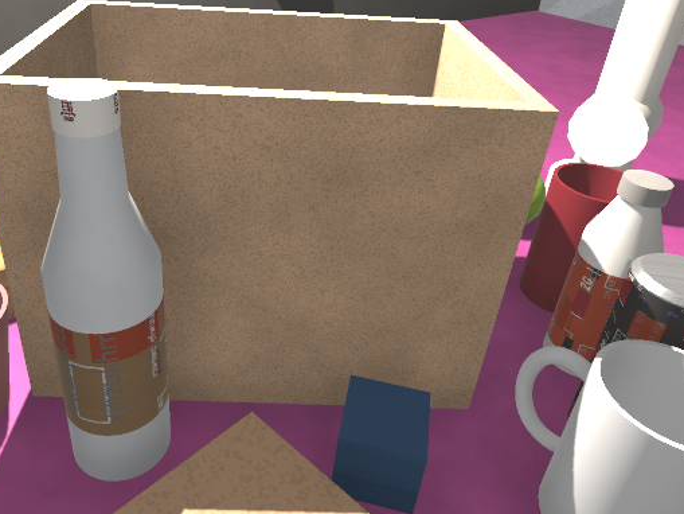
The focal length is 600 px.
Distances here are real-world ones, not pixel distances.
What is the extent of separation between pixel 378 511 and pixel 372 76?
0.319m

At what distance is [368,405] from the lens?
0.364 m

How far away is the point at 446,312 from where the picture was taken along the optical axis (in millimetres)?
387

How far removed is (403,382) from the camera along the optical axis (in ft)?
1.375

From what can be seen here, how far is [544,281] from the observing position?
534mm

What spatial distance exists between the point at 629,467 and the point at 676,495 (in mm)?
22

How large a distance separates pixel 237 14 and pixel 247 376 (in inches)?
10.65

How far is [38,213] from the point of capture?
31.8 centimetres

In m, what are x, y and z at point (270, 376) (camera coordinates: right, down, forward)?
(-0.048, 0.079, 0.405)

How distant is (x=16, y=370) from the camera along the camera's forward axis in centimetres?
41.2

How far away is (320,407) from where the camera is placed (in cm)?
42.3

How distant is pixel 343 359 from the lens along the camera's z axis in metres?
0.402

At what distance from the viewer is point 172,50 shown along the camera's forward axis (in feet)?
1.492

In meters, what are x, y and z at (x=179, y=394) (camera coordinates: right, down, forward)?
(-0.111, 0.093, 0.408)

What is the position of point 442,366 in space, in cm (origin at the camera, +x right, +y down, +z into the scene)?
(6.6, 7.2, 41.3)

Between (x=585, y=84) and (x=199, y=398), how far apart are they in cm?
98.9
